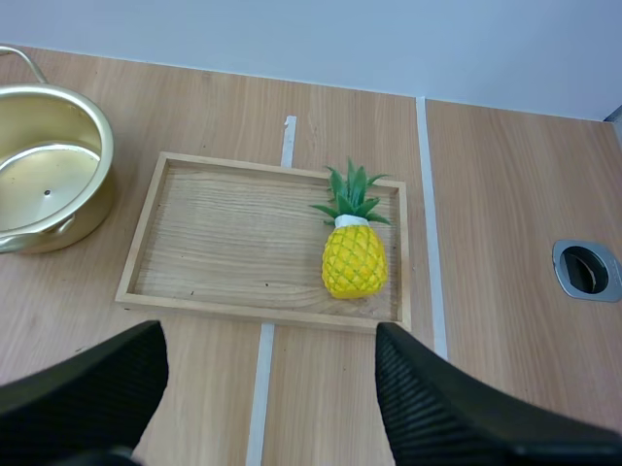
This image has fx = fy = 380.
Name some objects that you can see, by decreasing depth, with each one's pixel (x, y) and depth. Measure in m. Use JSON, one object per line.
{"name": "gold metal pot", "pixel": [56, 186], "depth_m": 0.373}
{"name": "wooden tray", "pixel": [213, 237], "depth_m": 0.370}
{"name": "yellow toy pineapple", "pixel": [354, 256], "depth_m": 0.315}

